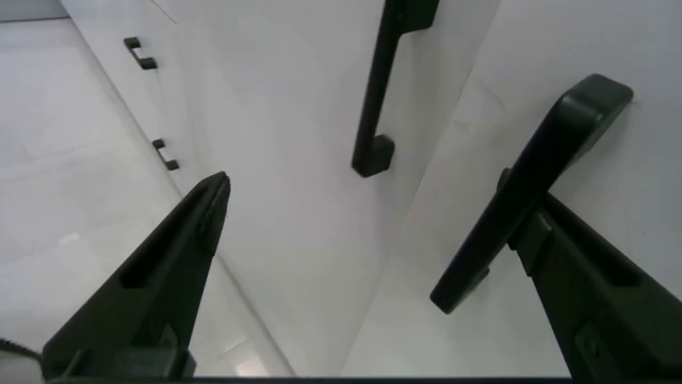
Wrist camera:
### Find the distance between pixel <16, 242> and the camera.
Roughly 78 centimetres.

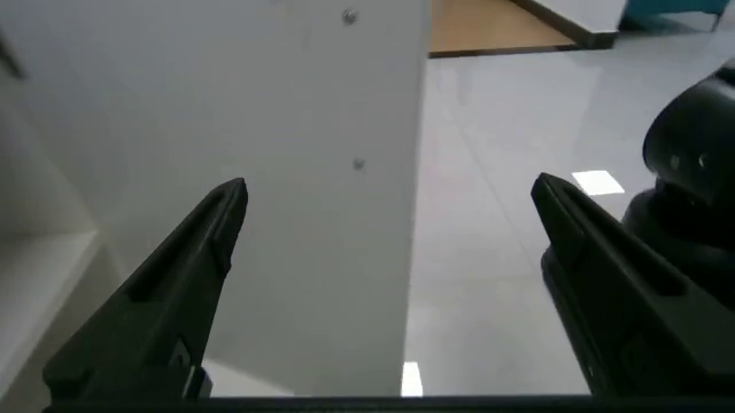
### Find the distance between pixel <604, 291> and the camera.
Roughly 9 centimetres.

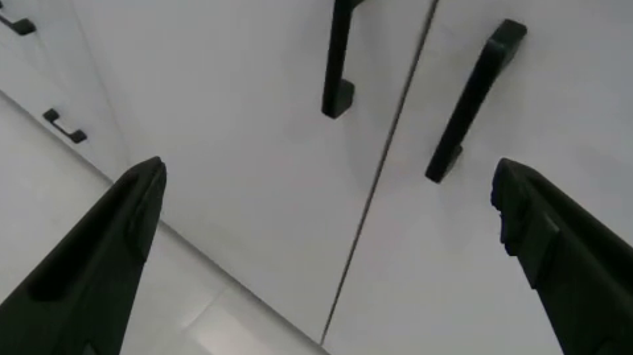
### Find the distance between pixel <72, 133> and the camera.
Roughly 74 centimetres.

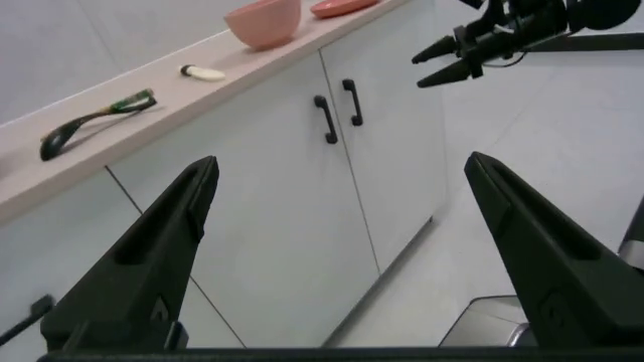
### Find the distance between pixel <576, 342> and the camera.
Roughly 8 centimetres.

